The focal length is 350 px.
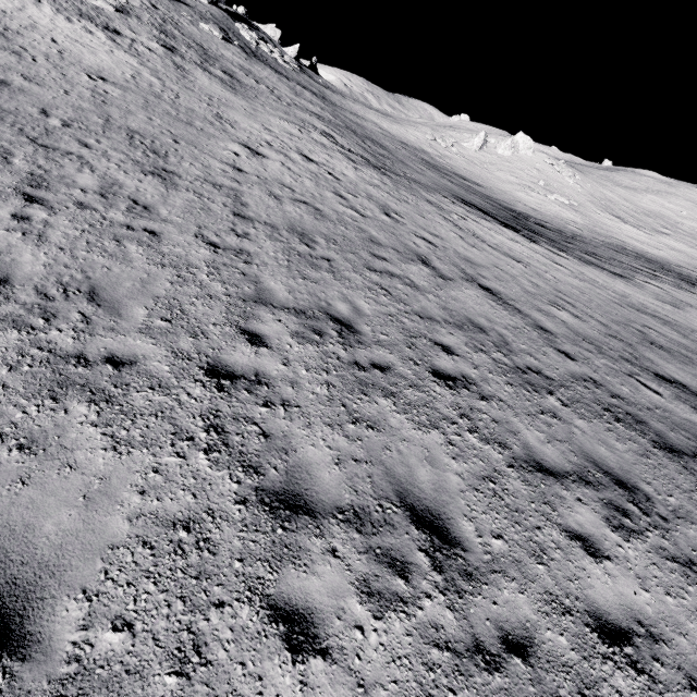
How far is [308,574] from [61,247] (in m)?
6.90

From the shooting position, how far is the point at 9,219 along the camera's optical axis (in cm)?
646

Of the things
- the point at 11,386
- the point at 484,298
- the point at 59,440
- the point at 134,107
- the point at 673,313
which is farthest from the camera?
the point at 673,313

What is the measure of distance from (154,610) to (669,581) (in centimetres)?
637

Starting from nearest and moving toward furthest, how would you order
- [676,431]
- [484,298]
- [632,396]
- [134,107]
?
1. [676,431]
2. [632,396]
3. [484,298]
4. [134,107]

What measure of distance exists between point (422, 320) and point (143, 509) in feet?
21.5

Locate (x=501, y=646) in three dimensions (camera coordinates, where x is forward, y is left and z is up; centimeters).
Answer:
(354, -156, -303)

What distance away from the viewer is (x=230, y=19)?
43.3m

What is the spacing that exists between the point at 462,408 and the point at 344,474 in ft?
9.14

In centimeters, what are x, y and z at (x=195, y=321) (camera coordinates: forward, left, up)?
(591, 259, 45)

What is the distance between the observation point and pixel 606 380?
895cm

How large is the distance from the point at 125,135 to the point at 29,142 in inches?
119

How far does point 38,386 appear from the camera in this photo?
421 centimetres

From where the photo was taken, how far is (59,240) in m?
6.45

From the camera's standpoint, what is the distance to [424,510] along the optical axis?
176 inches

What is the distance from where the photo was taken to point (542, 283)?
14078mm

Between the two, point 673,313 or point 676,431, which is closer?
point 676,431

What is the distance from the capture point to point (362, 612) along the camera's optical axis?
11.2 feet

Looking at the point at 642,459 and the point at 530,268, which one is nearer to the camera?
the point at 642,459

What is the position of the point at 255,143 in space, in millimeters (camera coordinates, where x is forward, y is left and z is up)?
(15875, 4242, 9351)

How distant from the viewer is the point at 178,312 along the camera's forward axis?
5957 mm

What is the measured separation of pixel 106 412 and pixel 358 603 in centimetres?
359

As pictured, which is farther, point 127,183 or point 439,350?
point 127,183
